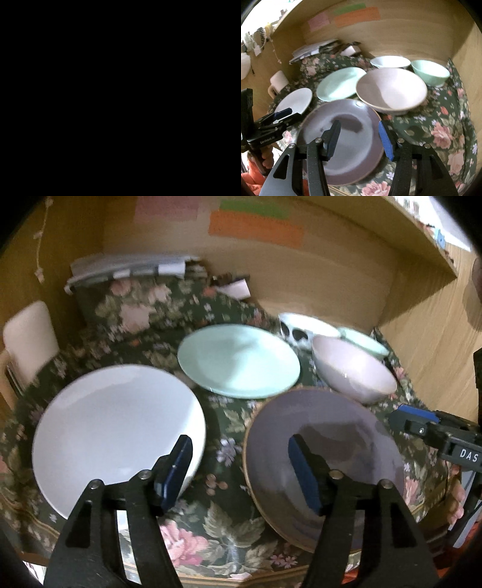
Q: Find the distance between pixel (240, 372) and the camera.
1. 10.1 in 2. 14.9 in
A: 1
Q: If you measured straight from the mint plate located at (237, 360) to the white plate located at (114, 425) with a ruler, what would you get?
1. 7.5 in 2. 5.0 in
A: 1
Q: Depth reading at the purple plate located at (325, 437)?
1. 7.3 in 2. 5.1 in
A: 1
